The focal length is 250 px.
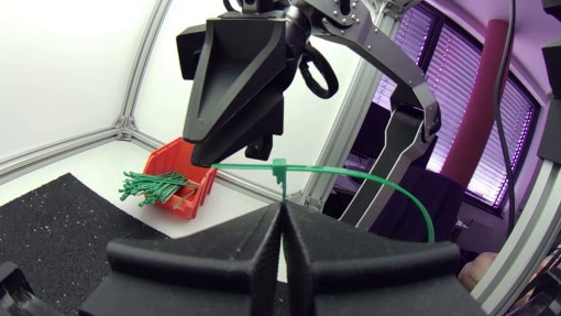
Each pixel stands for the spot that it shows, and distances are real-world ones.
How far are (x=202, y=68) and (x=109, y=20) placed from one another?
67.5cm

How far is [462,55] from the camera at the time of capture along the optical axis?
208.9 cm

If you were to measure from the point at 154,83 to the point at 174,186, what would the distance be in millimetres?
432

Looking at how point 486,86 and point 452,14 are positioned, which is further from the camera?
point 452,14

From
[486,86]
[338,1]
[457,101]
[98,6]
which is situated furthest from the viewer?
[457,101]

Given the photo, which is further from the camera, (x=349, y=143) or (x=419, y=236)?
(x=419, y=236)

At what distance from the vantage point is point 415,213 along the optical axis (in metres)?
0.94

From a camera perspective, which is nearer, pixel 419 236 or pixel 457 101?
pixel 419 236

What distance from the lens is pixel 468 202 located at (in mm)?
2395

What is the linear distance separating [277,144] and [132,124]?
21.07 inches

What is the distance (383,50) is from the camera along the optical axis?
0.29 meters

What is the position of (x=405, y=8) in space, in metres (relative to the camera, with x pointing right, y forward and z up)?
(0.384, 0.592, 0.450)

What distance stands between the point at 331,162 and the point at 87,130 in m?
0.79

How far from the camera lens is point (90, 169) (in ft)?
1.74

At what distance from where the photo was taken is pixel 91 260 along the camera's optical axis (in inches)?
11.87

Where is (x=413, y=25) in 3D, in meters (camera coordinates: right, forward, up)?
(1.351, 2.012, 1.314)

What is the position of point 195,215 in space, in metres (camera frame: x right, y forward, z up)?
(-0.205, 0.569, -0.140)

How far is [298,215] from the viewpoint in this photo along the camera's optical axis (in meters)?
0.09

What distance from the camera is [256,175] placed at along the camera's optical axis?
0.83 meters

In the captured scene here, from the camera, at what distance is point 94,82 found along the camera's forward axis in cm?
56.5

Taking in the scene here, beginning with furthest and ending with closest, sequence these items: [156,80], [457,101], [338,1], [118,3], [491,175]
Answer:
1. [491,175]
2. [457,101]
3. [156,80]
4. [118,3]
5. [338,1]

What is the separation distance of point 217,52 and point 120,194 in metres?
0.54

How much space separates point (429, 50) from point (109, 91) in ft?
8.60
